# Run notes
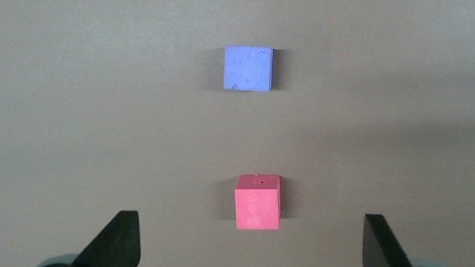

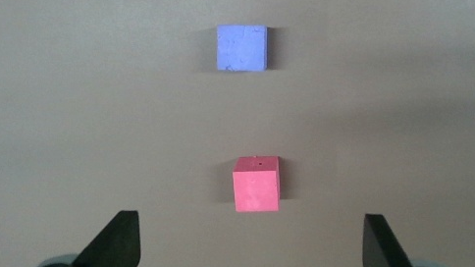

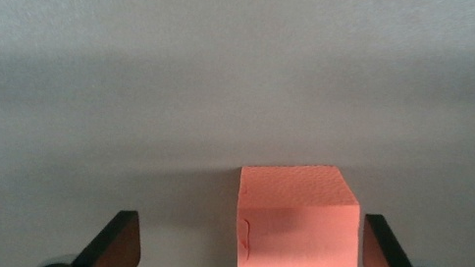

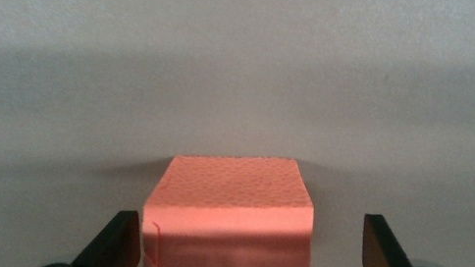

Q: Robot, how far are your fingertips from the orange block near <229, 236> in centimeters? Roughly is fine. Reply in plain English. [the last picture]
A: That's about 4 cm.
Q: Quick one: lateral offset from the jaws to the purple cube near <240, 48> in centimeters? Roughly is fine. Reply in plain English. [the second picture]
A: Close to 4 cm to the left.
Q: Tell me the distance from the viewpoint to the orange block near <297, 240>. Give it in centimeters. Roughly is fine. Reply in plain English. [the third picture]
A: Somewhere near 18 cm.
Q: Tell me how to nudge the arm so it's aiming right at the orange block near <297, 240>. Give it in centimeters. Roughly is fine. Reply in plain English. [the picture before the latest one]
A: Just 2 cm to the right and 1 cm down.
